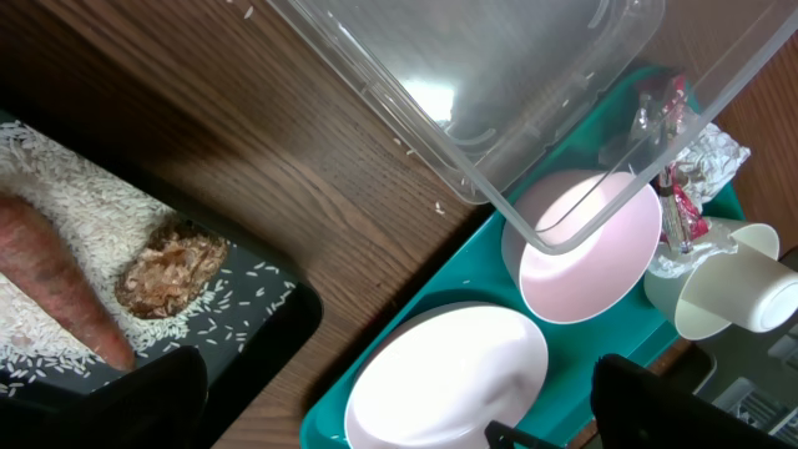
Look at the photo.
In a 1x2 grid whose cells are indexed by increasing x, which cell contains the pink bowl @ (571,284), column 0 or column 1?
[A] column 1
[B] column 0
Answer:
[A] column 1
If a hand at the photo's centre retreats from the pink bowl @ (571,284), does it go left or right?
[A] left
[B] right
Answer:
[A] left
